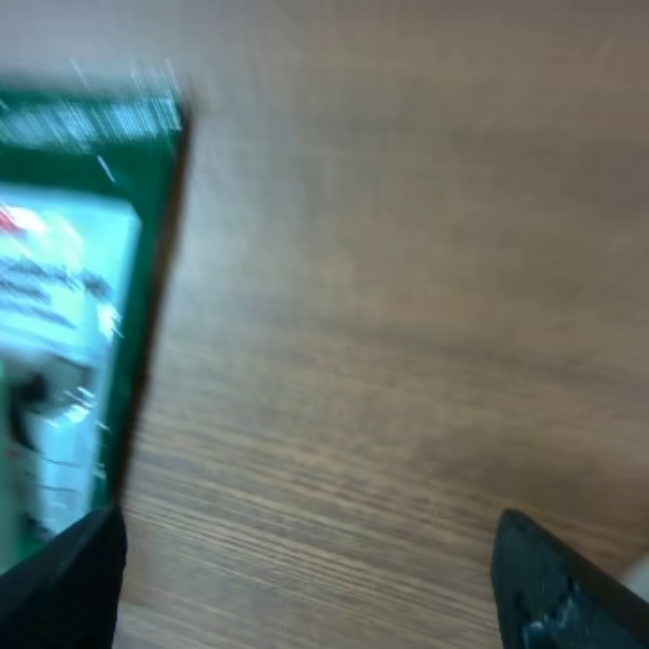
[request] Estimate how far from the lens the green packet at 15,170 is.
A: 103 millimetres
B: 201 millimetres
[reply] B
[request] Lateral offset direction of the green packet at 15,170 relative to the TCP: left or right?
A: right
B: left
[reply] B
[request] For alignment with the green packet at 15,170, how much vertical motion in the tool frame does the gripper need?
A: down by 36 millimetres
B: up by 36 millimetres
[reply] B
